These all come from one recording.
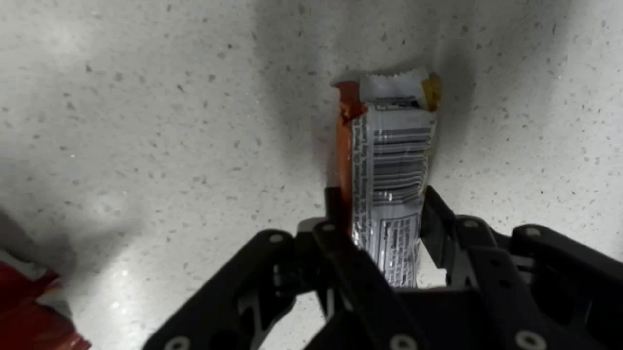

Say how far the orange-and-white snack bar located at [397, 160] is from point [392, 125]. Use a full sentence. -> The orange-and-white snack bar located at [397, 160] and point [392, 125] sit about 1.5 cm from each other.
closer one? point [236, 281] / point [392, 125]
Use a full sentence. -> Depth-wise, of point [236, 281] and point [392, 125], the nearer is point [236, 281].
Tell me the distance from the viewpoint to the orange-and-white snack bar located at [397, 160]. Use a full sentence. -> Looking through the camera, the orange-and-white snack bar located at [397, 160] is about 14.2 cm away.
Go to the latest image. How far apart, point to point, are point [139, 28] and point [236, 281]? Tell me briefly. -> Straight-line distance, point [139, 28] to point [236, 281]: 10.2 cm.
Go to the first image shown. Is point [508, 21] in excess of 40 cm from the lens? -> no
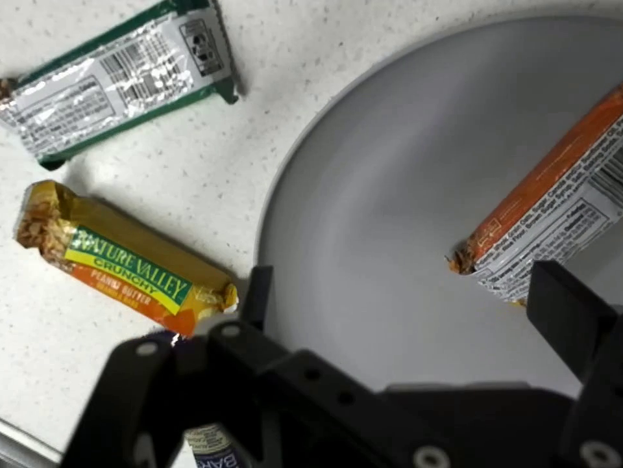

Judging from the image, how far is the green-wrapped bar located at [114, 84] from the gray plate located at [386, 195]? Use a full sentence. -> The green-wrapped bar located at [114, 84] and the gray plate located at [386, 195] are 13.8 cm apart.
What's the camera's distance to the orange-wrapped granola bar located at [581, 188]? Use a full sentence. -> Looking through the camera, the orange-wrapped granola bar located at [581, 188] is about 20.1 cm away.
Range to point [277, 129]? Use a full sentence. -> The estimated depth of point [277, 129] from the camera is 23.6 cm.
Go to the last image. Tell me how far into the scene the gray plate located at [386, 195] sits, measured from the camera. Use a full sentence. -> The distance between the lens and the gray plate located at [386, 195] is 24.1 cm.
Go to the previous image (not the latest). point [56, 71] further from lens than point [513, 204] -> no
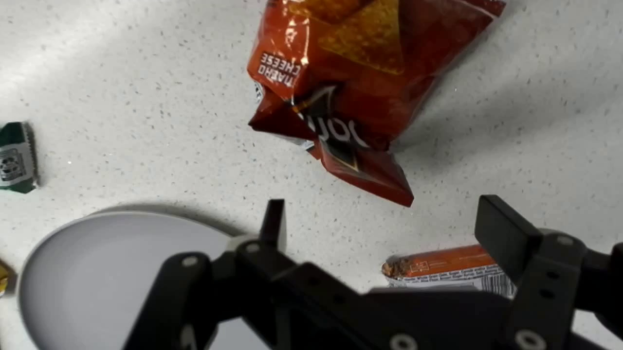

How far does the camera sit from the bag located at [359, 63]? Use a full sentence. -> In camera coordinates, the bag located at [359, 63] has a depth of 18.0 cm.
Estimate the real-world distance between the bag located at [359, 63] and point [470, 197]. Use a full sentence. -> Measured point to point, the bag located at [359, 63] and point [470, 197] are 15.2 cm apart.
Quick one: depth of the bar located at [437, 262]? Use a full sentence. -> The camera sees the bar located at [437, 262] at a depth of 27.8 cm.
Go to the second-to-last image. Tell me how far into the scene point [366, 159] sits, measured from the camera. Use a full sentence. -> From the look of it, point [366, 159] is 23.3 cm from the camera.
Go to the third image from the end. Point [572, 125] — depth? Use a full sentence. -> The z-distance from the camera to point [572, 125] is 19.8 cm.
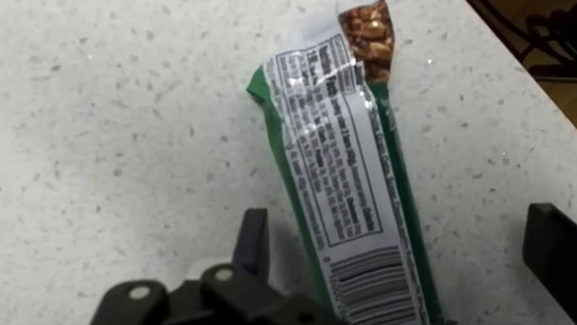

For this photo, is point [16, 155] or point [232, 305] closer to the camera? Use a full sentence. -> The nearer to the camera, of point [16, 155] and point [232, 305], is point [232, 305].
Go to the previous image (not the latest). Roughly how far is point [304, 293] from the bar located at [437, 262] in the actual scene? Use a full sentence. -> A straight line from point [304, 293] to the bar located at [437, 262] would be 22.0 cm long.
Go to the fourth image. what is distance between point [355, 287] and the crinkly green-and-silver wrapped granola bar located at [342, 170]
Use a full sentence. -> In the real scene, point [355, 287] and the crinkly green-and-silver wrapped granola bar located at [342, 170] are separated by 4.3 cm, point to point.
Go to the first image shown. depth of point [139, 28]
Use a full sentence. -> The range from the camera to point [139, 28] is 13.4 cm.
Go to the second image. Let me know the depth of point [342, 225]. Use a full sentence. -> The z-distance from the camera to point [342, 225] is 25.1 cm.
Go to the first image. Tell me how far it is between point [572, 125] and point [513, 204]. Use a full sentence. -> The real-world distance between point [572, 125] and point [513, 204] is approximately 5.4 cm.
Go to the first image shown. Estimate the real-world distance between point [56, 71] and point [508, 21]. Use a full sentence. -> distance from point [56, 71] to point [508, 21] is roughly 19.4 cm
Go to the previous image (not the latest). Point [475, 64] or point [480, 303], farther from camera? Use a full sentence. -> Of point [475, 64] and point [480, 303], the one farther from the camera is point [475, 64].
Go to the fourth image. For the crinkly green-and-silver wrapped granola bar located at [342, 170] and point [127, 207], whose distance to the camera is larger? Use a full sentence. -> Of the crinkly green-and-silver wrapped granola bar located at [342, 170] and point [127, 207], the more distant from the viewpoint is point [127, 207].
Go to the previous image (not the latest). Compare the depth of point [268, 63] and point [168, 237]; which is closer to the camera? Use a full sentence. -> In the comparison between point [268, 63] and point [168, 237], the closer to the camera is point [268, 63].
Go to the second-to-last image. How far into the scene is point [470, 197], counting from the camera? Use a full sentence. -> The camera sees point [470, 197] at a depth of 27.1 cm.
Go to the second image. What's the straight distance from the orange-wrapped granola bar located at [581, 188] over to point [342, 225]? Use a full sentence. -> From the orange-wrapped granola bar located at [581, 188] to point [342, 225] it is 11.2 cm.
